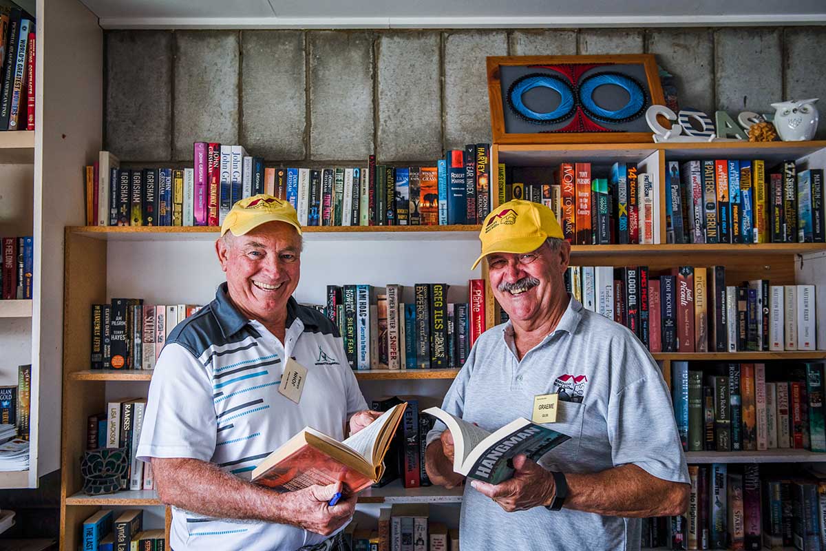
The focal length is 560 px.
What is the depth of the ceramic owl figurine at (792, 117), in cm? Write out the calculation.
Endpoints: (772, 120), (818, 120)
Real span ≈ 18.1 cm
Span in the image = 818 − 772 = 46 px
Depth = focal length × real span / span in the image = 560 × 18.1 / 46 = 220.3 cm
